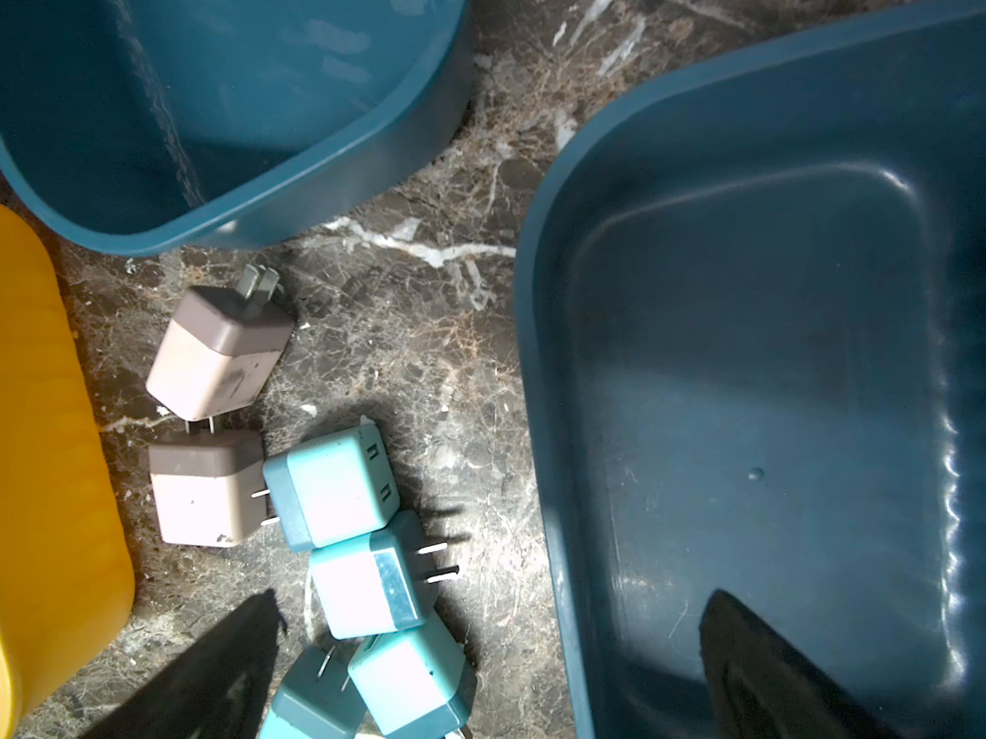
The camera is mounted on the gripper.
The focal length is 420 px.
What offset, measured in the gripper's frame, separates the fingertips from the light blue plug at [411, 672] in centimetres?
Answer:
Left 3.1 cm; down 9.9 cm; forward 4.4 cm.
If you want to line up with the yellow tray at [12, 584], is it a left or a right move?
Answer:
Left.
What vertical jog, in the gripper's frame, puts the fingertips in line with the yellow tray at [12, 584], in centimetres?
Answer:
Down 5.5 cm.
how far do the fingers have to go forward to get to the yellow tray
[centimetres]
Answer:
About 4.8 cm.
